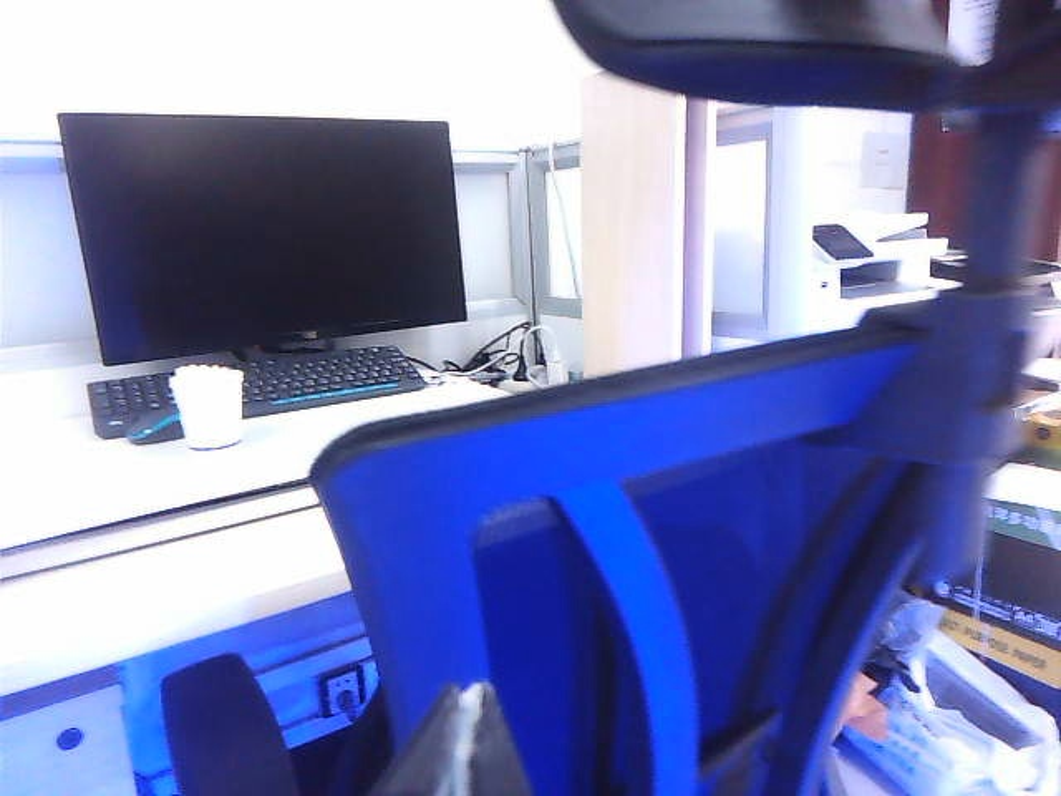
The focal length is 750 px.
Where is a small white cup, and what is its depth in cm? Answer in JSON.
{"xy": [208, 390], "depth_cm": 87.4}
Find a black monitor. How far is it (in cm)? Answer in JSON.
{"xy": [234, 231], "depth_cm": 114.1}
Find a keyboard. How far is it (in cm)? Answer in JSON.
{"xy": [289, 382], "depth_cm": 114.1}
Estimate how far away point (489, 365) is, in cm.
143.7
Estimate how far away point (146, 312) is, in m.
1.11
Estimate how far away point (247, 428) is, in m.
1.01
